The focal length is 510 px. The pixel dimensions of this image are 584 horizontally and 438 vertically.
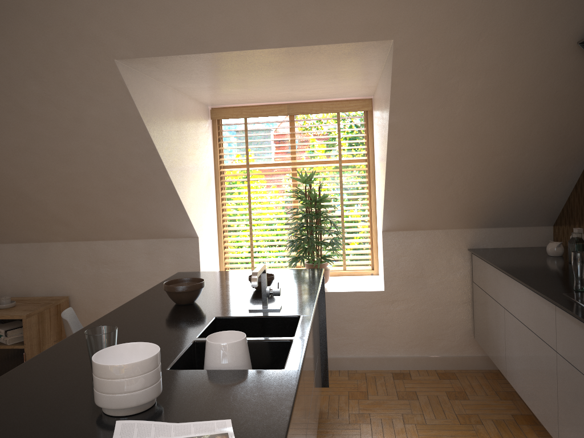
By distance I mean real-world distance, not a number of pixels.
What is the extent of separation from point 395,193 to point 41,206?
2.61m

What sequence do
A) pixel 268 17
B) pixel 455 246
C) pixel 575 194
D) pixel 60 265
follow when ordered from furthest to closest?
pixel 60 265, pixel 455 246, pixel 575 194, pixel 268 17

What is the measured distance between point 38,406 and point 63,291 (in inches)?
119

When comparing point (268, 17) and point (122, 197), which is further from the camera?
point (122, 197)

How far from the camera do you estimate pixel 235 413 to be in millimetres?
1332

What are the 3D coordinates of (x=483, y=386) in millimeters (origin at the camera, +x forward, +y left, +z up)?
(3559, -1348, -1330)

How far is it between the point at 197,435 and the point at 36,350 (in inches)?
120

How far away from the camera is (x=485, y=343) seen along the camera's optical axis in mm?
3523

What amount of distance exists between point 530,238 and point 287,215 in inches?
78.0

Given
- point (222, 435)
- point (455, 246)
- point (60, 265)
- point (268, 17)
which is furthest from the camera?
point (60, 265)

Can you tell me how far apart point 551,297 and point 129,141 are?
250 centimetres

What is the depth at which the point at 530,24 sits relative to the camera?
2.42 m

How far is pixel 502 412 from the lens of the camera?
3.17 meters

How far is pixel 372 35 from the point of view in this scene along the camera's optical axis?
8.18 ft

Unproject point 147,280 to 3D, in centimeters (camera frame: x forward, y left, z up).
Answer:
(411, 117, -67)

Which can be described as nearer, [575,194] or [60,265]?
[575,194]

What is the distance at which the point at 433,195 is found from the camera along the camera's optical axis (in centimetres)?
352

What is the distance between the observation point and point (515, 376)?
2893mm

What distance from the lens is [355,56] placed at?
112 inches

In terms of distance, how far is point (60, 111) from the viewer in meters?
2.98

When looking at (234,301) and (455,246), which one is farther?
(455,246)

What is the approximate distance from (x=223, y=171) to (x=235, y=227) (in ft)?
1.71

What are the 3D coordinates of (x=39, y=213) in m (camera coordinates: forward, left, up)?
(3.84, 1.92, -0.12)
